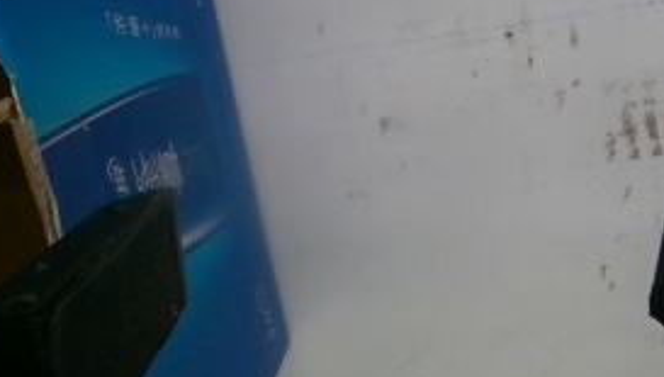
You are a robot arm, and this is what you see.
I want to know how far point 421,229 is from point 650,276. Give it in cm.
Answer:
Approx. 12.7 centimetres.
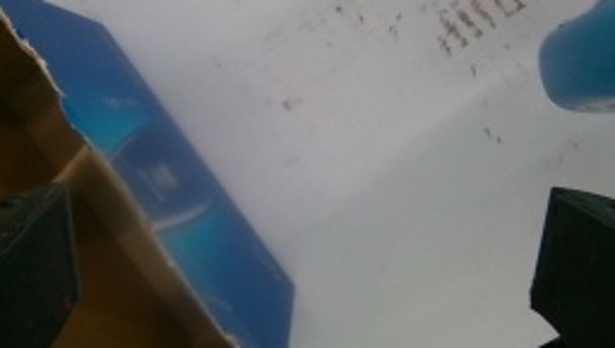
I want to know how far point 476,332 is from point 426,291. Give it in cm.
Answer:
Approx. 5.0 centimetres.
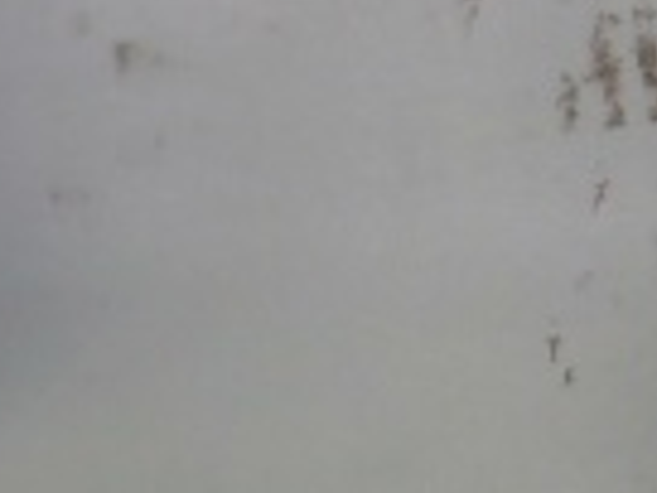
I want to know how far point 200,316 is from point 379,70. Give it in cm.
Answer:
Approx. 8.3 centimetres.
